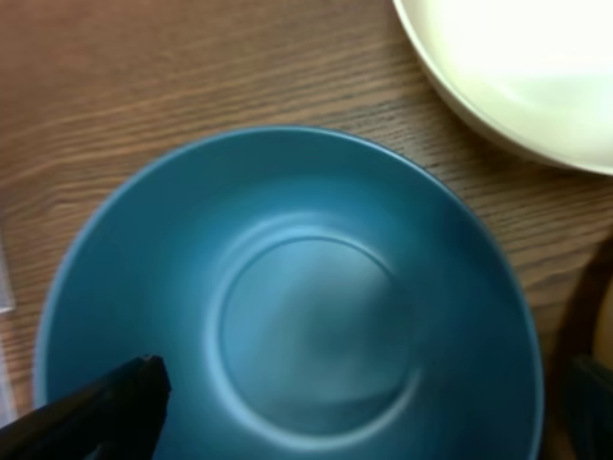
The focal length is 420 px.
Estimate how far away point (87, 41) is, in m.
0.21
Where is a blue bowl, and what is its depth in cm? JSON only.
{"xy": [282, 263], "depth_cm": 19.8}
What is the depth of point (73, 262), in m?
0.14
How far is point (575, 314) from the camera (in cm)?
18.6
